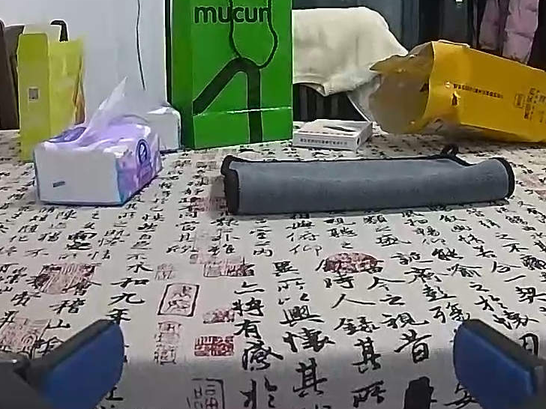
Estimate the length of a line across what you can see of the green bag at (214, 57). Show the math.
Physical size ≈ 18.2 cm
Edge pixels: (172, 57), (292, 57)
Apparent size = 292 − 172 = 120 px
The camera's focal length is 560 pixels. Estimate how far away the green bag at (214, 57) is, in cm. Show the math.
Depth = focal length × physical size ÷ apparent size = 560 × 18.2 ÷ 120 = 84.9 cm
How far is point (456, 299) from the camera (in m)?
0.35
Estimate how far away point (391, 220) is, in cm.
50.0
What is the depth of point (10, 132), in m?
0.96
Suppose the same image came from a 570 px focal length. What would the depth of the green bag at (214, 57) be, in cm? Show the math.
Depth = focal length × physical size ÷ apparent size = 570 × 18.2 ÷ 120 = 86.5 cm
